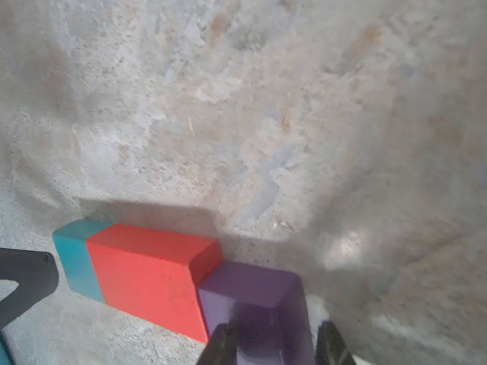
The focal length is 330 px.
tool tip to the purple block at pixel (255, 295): 1.3 cm
